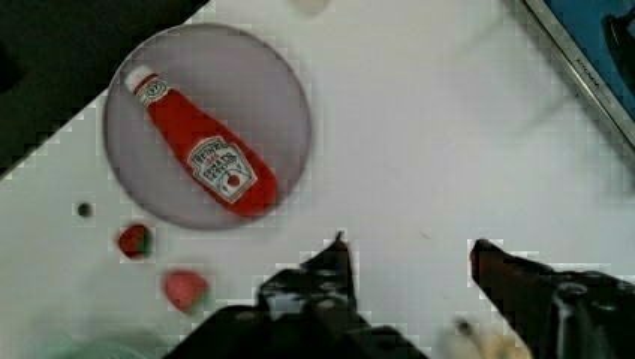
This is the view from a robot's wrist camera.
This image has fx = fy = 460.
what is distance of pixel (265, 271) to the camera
Looks like 20.6 inches.

